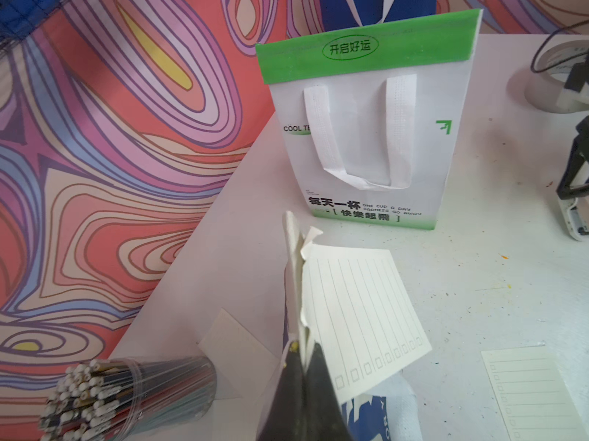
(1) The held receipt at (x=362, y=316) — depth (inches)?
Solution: Approximately 5.3 inches.
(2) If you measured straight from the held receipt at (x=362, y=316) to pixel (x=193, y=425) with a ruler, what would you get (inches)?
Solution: Approximately 16.0 inches.
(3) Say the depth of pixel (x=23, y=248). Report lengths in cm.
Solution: Approximately 36.5 centimeters.
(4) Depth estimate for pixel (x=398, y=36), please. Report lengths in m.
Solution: Approximately 0.200 meters.
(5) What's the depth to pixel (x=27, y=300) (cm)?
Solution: Approximately 38.3 centimeters.
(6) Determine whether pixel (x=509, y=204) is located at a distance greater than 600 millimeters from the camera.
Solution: No.
